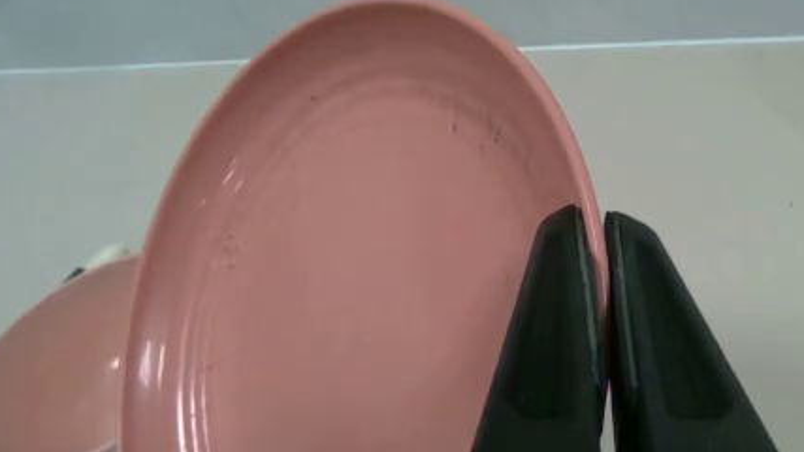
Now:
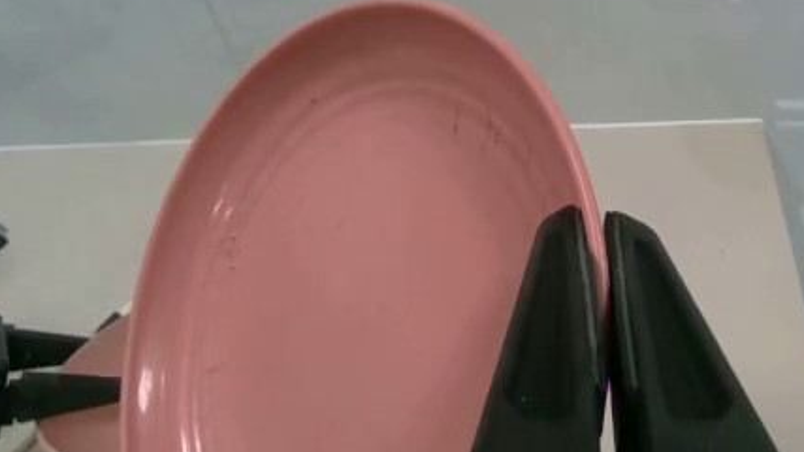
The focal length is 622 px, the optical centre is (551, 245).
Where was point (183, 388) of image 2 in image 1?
moved
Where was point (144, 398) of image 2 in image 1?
moved
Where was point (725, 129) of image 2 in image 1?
[797, 46]
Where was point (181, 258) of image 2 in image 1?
moved
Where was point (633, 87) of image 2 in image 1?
out of view
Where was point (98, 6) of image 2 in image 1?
out of view
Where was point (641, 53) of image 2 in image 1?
out of view
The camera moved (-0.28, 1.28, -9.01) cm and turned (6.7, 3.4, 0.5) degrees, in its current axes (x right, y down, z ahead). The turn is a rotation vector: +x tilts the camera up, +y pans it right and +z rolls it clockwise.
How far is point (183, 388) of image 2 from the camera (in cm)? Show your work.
Same point in image 1: it moved, so can't triangulate
Depth ≈ 19.0 cm
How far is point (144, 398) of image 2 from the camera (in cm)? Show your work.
Same point in image 1: it moved, so can't triangulate
Depth ≈ 18.6 cm
